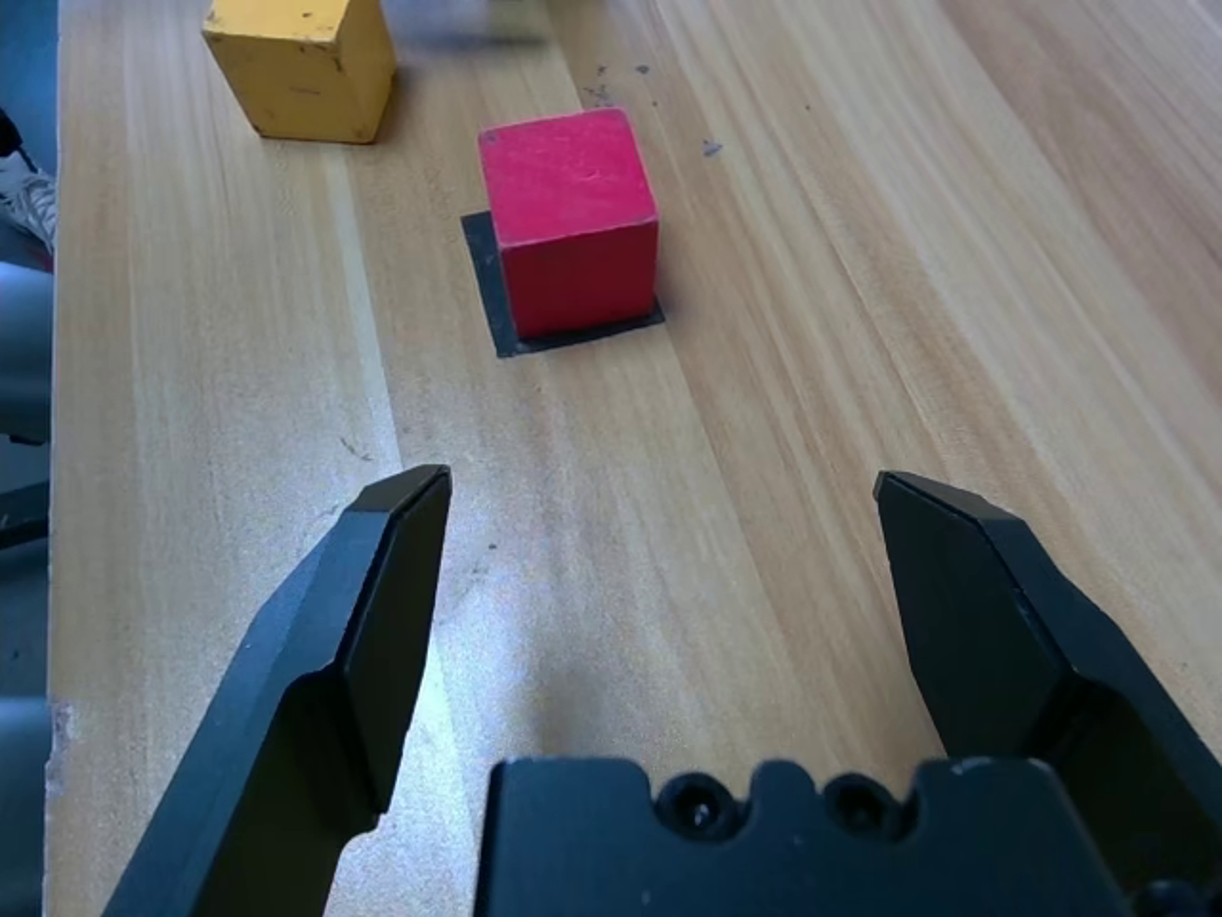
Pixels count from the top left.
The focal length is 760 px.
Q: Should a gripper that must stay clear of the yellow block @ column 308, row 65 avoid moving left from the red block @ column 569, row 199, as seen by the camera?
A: yes
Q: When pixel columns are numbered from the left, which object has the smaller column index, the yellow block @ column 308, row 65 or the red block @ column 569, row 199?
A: the yellow block
